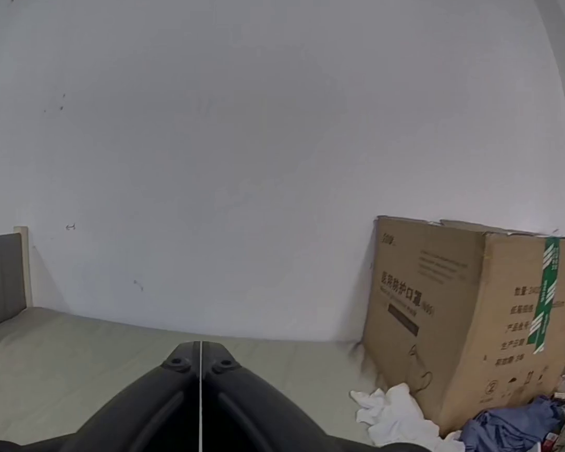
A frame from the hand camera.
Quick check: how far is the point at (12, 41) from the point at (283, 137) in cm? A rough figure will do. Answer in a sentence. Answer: That's roughly 156 centimeters.
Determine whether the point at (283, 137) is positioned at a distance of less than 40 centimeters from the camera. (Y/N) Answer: N
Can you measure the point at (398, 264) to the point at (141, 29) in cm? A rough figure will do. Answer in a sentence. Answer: I'd say 136 centimeters.
